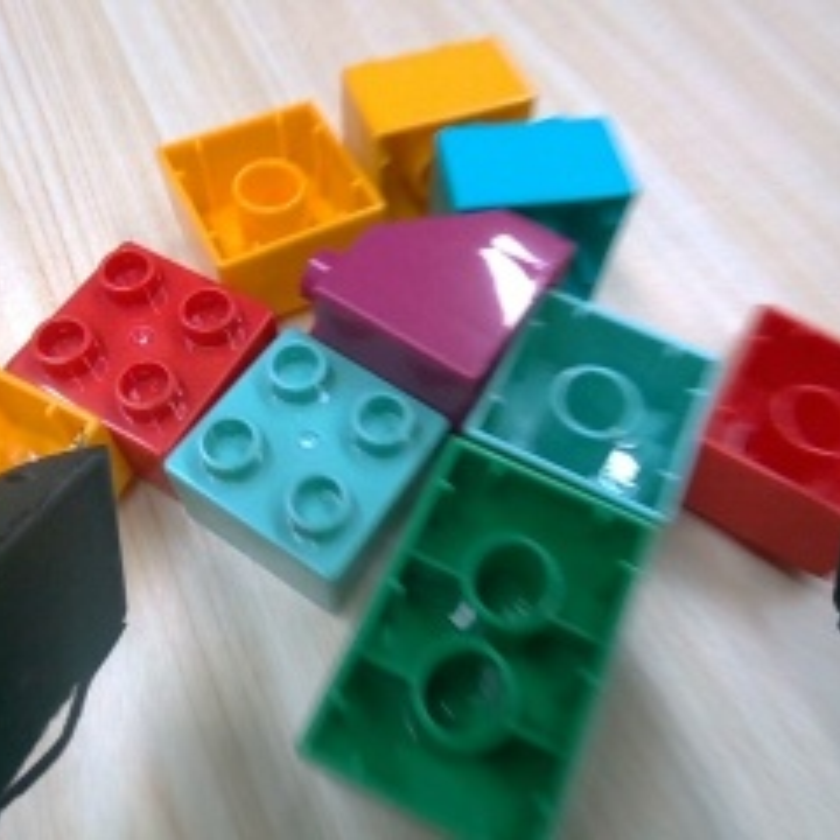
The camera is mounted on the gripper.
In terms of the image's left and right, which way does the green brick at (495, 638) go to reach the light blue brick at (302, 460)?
Left.
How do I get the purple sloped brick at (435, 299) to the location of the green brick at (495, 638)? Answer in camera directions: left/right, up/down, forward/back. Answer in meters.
0.008 m right, 0.048 m down, 0.012 m back.
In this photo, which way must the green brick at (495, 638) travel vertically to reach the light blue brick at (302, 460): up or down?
Up.
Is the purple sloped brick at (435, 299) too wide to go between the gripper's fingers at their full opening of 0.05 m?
No.
